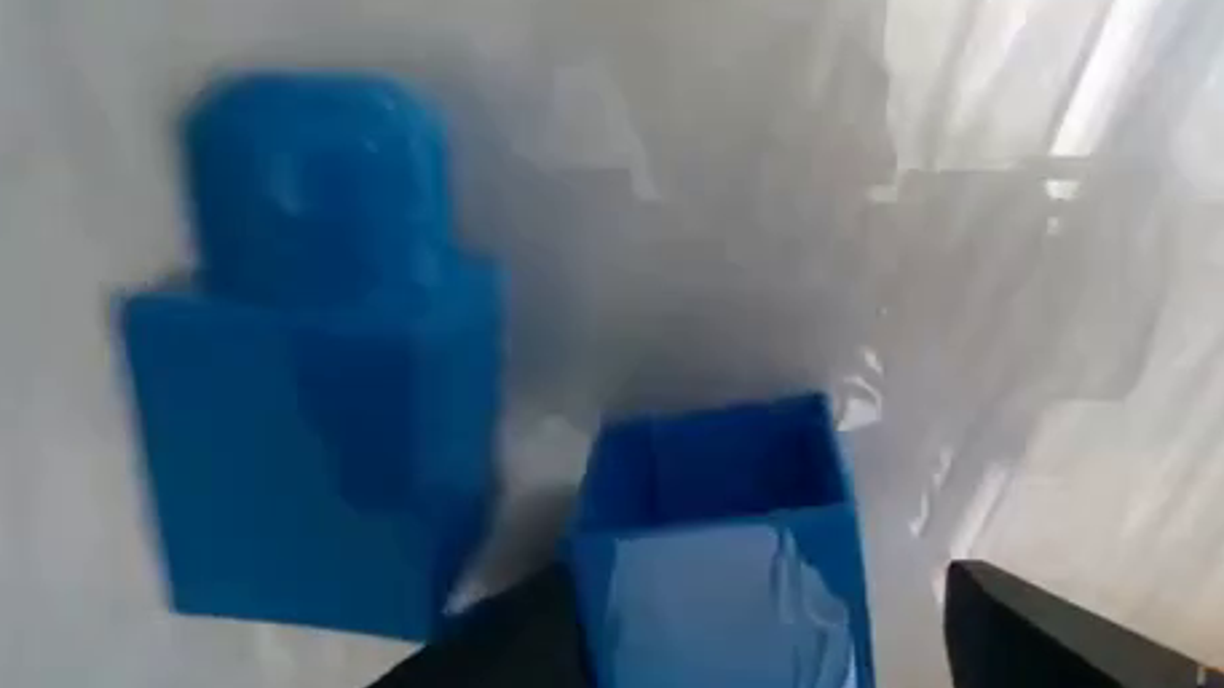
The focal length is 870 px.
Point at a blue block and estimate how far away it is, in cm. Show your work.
Location: (716, 544)
Opposite edges: (584, 619), (863, 580)
Size in pixels = √((863 − 584)² + (619 − 580)²) = 282 px
Actual size ≈ 3.0 cm
Distance = focal length × actual size / size in pixels = 870 × 3.0 / 282 = 9.3 cm
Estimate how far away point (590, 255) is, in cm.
11.2
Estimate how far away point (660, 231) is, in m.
0.110
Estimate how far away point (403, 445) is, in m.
0.097
